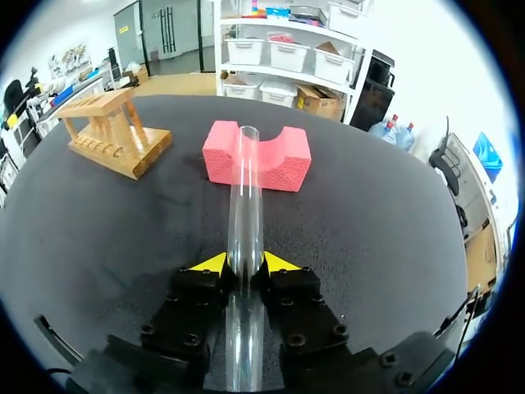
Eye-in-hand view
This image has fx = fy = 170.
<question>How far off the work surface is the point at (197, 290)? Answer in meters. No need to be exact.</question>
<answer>roughly 0.04 meters</answer>
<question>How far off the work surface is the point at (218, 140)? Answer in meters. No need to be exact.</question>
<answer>roughly 0.04 meters</answer>
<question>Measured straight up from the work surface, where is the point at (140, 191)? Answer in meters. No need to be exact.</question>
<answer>roughly 0.00 meters</answer>
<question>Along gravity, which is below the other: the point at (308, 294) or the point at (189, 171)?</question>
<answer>the point at (189, 171)</answer>
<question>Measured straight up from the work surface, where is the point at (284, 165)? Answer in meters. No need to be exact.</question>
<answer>roughly 0.03 meters</answer>
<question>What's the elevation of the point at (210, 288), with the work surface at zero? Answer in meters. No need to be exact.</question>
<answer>roughly 0.04 meters</answer>
